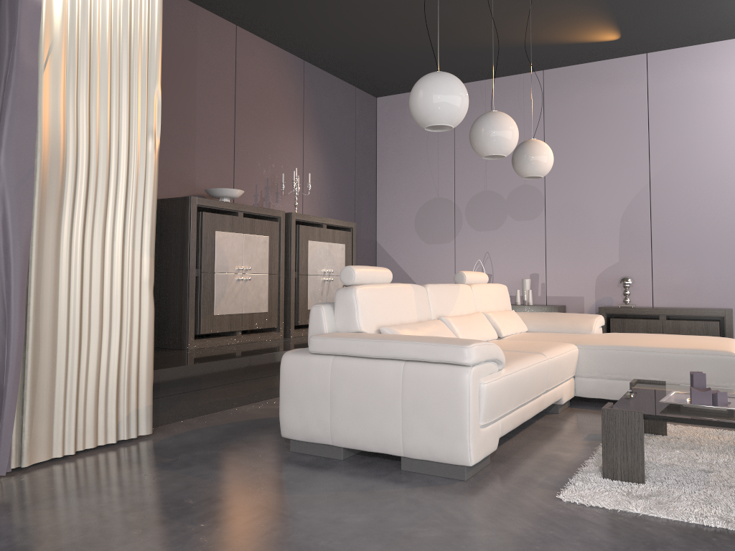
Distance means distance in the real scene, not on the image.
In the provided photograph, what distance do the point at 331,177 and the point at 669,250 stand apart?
339 cm

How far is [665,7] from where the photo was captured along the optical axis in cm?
514

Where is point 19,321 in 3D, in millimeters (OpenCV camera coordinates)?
(-1321, 295, 2415)

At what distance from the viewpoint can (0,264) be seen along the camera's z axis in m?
2.42

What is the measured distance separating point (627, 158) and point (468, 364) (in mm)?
4494

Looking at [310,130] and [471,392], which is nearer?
[471,392]

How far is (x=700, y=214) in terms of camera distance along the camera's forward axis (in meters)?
5.85

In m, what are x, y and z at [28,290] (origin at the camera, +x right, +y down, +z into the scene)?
(-1.40, 0.19, 2.63)

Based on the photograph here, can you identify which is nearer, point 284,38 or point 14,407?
point 14,407

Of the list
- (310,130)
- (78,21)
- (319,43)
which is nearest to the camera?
(78,21)

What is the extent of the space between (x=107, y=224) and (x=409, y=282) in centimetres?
467

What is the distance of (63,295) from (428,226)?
4904 millimetres

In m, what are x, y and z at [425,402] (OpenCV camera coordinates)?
(0.23, 0.63, 2.53)

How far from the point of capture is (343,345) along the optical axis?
2.74m

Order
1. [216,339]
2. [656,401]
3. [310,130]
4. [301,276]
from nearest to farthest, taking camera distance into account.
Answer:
[656,401], [216,339], [301,276], [310,130]

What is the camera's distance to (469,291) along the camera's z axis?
4.31m

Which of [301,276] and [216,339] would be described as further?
[301,276]

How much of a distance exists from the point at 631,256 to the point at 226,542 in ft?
17.2

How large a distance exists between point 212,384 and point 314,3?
310 centimetres

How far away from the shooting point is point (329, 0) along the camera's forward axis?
5.03m

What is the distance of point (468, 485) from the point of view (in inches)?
95.1

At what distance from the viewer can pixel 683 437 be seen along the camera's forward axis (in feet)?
10.3

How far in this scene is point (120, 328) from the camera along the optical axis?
119 inches
